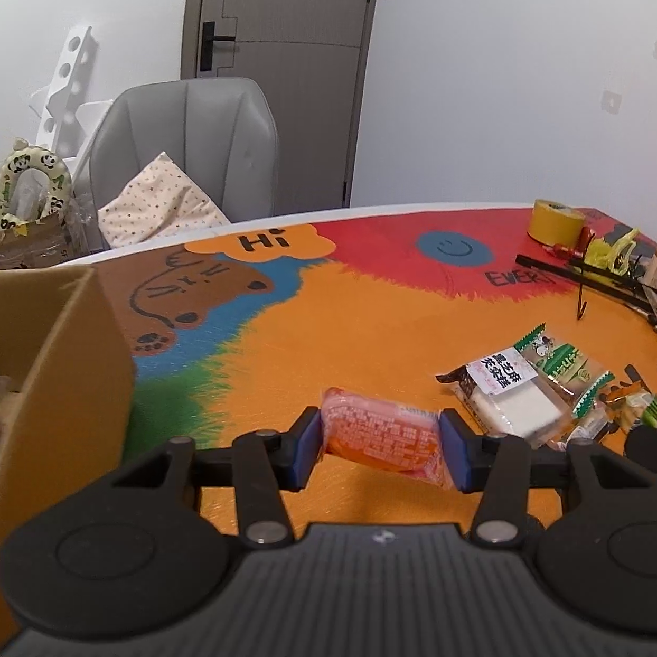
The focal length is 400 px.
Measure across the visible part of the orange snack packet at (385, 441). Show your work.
Actual size ≈ 2.6 cm
Edge pixels: (378, 468), (396, 403)
Apparent size = sqrt((396 - 378)^2 + (468 - 403)^2) = 67 px
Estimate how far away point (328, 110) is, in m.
1.73
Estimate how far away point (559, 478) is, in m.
0.09
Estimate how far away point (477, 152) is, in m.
1.18
